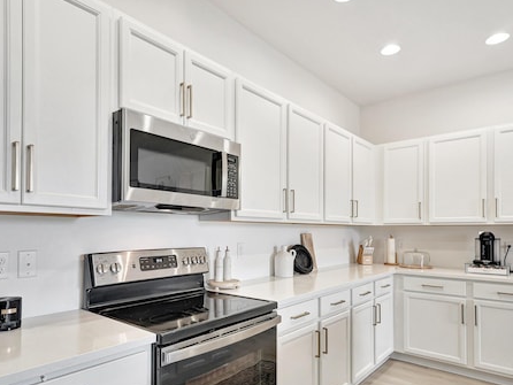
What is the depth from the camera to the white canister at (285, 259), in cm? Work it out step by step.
Edges: (284, 245), (284, 278)
Physical size across the view ≈ 26.3 cm
Size in pixels = 278 - 245 = 33 px
Focal length ≈ 350 px
Depth = focal length * physical size / size in pixels = 350 * 26.3 / 33 = 278.9 cm
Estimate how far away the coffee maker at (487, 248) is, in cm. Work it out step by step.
Edges: (487, 230), (487, 266)
Physical size across the view ≈ 33.4 cm
Size in pixels = 266 - 230 = 36 px
Depth = focal length * physical size / size in pixels = 350 * 33.4 / 36 = 324.7 cm
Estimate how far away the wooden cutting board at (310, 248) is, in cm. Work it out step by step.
Edges: (306, 232), (313, 270)
Physical size across the view ≈ 36.2 cm
Size in pixels = sqrt((313 - 306)^2 + (270 - 232)^2) = 39 px
Depth = focal length * physical size / size in pixels = 350 * 36.2 / 39 = 324.9 cm
